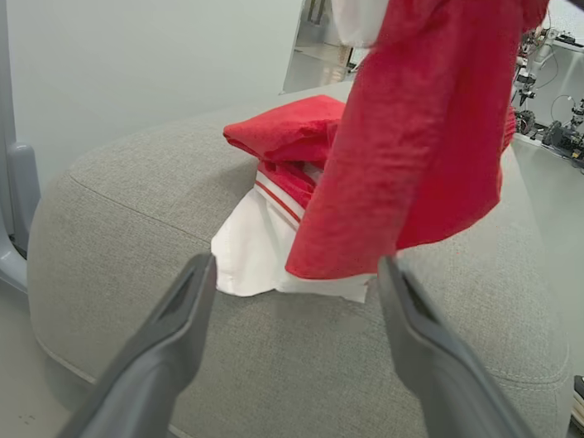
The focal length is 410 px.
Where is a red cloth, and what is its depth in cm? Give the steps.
Pixel: (407, 190)
Edge pixels: (348, 98), (499, 155)
Apparent size = sqrt((499 - 348)^2 + (155 - 98)^2) = 161 px
True size ≈ 8.4 cm
Distance = focal length * true size / apparent size = 410 * 8.4 / 161 = 21.4 cm
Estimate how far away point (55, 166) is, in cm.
69.5
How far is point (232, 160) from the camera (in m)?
0.434
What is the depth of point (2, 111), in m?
0.574
